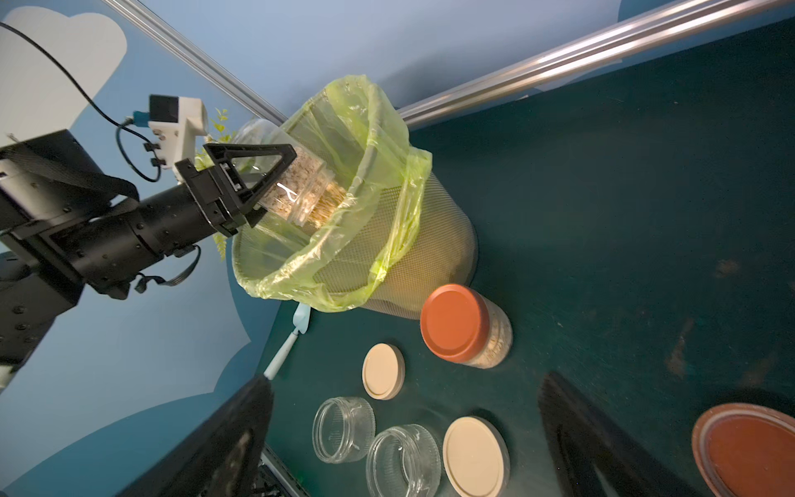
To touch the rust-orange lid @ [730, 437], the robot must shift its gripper 28.7 centimetres right, 16.8 centimetres down and 8.3 centimetres forward.
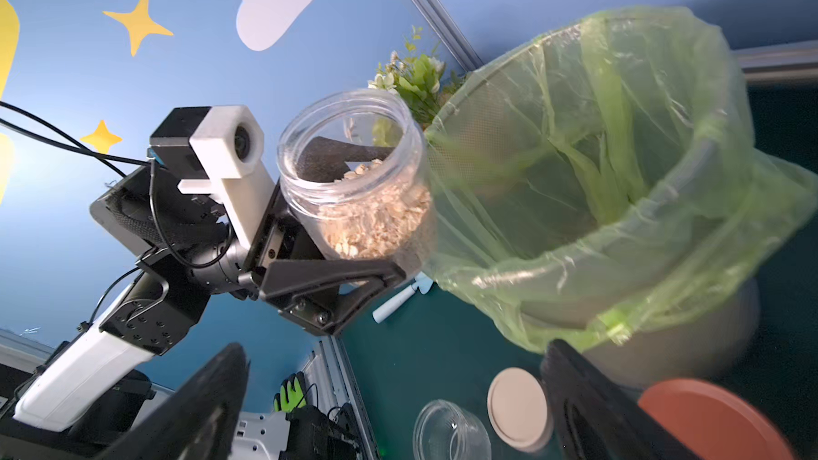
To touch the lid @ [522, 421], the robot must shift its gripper 16.0 centimetres right, 31.3 centimetres down and 15.1 centimetres forward.
